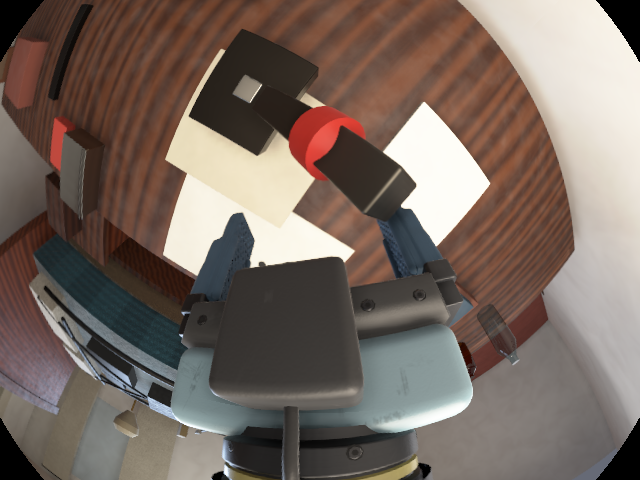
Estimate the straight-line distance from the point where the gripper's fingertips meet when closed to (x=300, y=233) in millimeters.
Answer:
249

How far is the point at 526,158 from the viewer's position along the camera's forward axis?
319 millimetres

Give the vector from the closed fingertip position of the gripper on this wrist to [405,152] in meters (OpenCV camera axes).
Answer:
(0.146, -0.125, 0.165)

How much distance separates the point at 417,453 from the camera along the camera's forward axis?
2753 millimetres

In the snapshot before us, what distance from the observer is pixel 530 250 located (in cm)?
44.7

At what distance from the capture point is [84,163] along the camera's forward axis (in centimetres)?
24.5

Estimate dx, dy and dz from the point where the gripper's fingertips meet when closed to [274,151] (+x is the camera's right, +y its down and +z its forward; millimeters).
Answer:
(-66, -123, 169)

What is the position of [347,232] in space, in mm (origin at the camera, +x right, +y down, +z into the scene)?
(51, -14, 408)

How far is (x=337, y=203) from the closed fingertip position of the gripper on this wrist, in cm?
23.0

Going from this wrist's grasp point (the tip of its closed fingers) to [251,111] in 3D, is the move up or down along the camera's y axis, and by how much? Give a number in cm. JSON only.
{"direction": "up", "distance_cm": 14.3}

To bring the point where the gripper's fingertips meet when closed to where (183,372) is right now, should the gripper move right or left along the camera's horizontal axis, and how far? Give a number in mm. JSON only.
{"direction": "left", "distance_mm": 39}

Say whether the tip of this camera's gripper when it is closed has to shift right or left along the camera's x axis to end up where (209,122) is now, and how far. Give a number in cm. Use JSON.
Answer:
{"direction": "left", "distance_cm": 13.9}

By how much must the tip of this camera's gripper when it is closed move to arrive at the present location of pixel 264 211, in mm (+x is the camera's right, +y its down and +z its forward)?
(-91, -33, 219)

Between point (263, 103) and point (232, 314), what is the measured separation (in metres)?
0.179

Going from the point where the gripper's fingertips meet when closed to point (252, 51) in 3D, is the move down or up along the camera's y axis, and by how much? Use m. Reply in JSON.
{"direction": "up", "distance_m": 0.215}

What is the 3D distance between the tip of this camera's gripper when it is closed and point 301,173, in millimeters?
211

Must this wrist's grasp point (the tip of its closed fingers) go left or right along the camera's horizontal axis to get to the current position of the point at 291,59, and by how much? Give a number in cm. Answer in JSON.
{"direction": "left", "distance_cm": 2.8}

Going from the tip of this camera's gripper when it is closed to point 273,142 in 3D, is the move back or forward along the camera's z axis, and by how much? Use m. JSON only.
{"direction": "forward", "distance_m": 0.162}

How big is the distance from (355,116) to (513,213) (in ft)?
1.453

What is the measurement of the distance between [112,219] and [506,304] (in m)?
1.226
